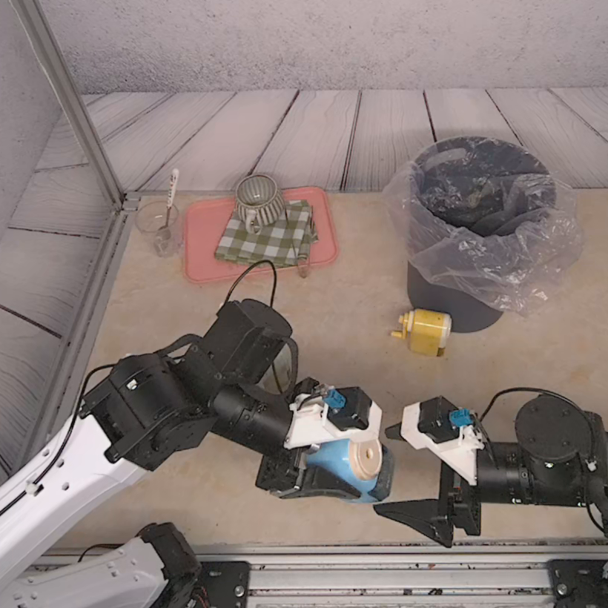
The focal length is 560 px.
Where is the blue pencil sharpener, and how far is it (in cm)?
(359, 462), 55.6 cm
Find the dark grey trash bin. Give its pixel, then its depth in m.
(479, 207), 0.974 m
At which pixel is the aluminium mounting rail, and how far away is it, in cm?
(215, 590), 74.4 cm
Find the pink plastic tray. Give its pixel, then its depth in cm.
(206, 219), 118.8 cm
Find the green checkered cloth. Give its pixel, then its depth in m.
(290, 240), 1.127 m
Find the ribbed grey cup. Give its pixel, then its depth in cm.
(260, 205), 111.2 cm
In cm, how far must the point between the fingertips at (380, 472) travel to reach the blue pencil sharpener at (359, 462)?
5.3
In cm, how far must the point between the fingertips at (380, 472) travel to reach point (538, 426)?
19.5
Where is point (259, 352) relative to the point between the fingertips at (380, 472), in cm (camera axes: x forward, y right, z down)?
-9.3, -11.4, -14.7
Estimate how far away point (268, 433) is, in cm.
53.0
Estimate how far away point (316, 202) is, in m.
1.222
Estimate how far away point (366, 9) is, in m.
0.965
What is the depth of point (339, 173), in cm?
123.7
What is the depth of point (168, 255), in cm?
113.1
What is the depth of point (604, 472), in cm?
46.9
